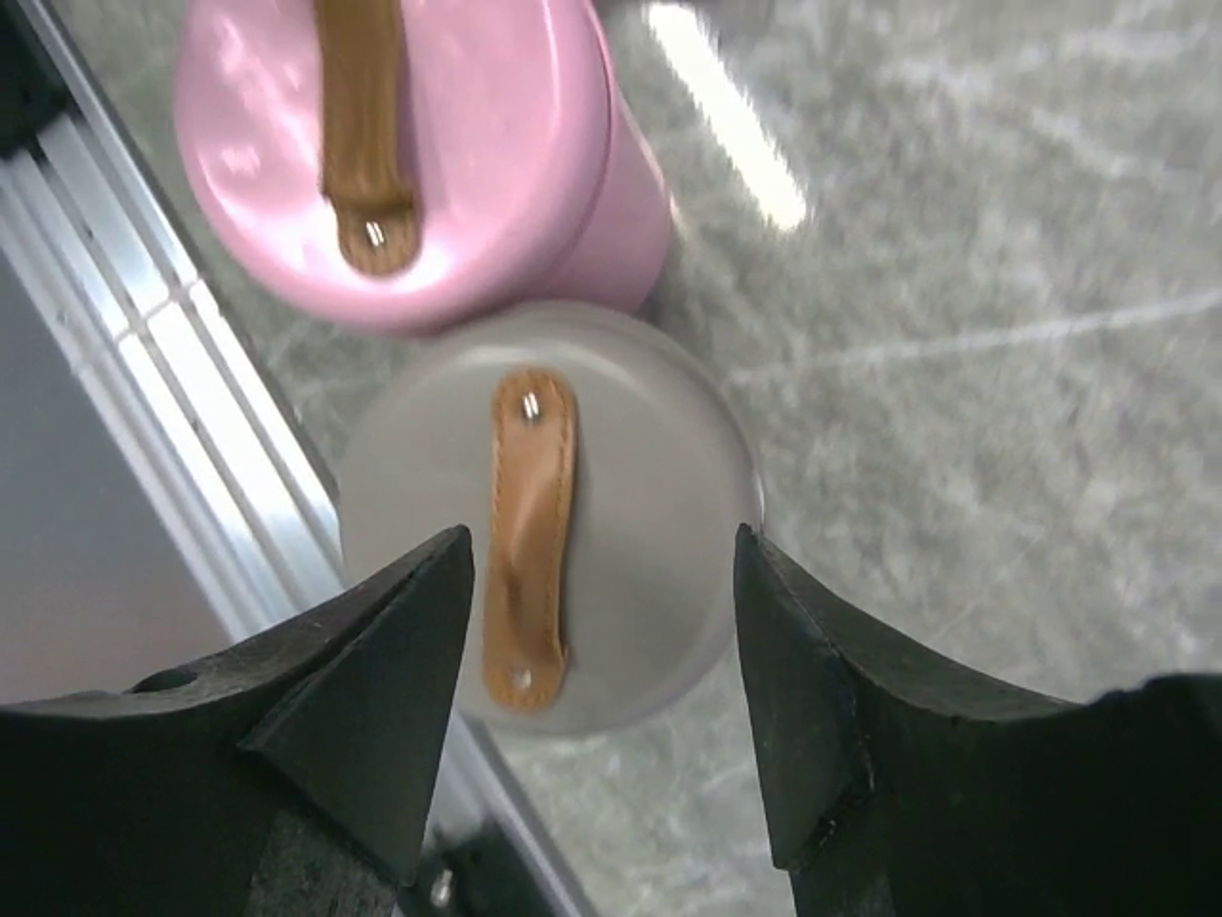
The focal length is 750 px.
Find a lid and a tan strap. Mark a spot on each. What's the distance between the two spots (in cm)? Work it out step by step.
Lid: at (663, 469), depth ≈ 16.9 cm
Tan strap: at (531, 402), depth ≈ 17.0 cm
Gap in the image plane ≈ 3.3 cm
Depth gap = 17.0 - 16.9 = 0.1 cm
Total distance = √(gap in the image plane² + depth gap²) = √(3.3² + 0.1²) = 3.3 cm
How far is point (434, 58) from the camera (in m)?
0.169
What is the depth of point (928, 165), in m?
0.302
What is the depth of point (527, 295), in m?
0.192
